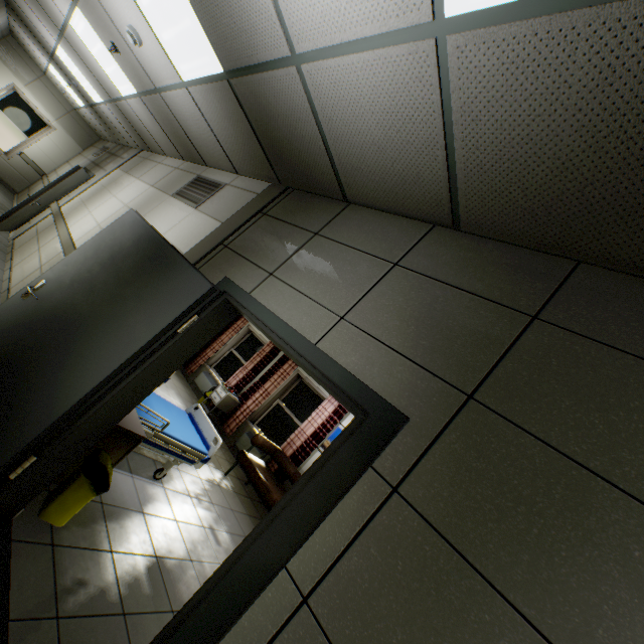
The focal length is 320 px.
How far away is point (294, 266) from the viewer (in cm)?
239

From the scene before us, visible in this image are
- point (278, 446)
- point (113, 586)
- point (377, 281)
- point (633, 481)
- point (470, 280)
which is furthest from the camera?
point (278, 446)

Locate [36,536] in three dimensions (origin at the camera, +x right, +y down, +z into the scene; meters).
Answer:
(-1.98, 1.49, 2.23)

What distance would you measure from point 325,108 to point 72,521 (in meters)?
3.60

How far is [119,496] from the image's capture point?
3229 mm

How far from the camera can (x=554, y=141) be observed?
1245 millimetres

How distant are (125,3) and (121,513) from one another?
4.76 meters

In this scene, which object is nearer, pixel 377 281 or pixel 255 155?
pixel 377 281

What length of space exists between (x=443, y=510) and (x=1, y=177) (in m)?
15.0

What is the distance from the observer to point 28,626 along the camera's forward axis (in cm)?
180

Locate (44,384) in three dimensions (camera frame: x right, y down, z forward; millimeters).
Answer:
(-1977, 449, 2297)

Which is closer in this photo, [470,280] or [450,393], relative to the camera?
[450,393]

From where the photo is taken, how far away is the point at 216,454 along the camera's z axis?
656cm

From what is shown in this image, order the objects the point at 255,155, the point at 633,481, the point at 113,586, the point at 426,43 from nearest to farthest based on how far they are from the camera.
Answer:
1. the point at 633,481
2. the point at 426,43
3. the point at 113,586
4. the point at 255,155

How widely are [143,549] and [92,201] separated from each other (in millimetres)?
5995

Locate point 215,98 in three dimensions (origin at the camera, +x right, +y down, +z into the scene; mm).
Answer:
(-985, -2078, 2988)

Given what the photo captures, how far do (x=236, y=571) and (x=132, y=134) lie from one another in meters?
8.28

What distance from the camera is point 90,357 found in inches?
92.0

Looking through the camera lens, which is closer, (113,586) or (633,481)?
(633,481)

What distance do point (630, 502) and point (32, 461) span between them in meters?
3.08

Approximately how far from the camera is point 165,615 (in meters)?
2.57

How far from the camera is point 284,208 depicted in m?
3.00

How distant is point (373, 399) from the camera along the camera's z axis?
4.85 feet
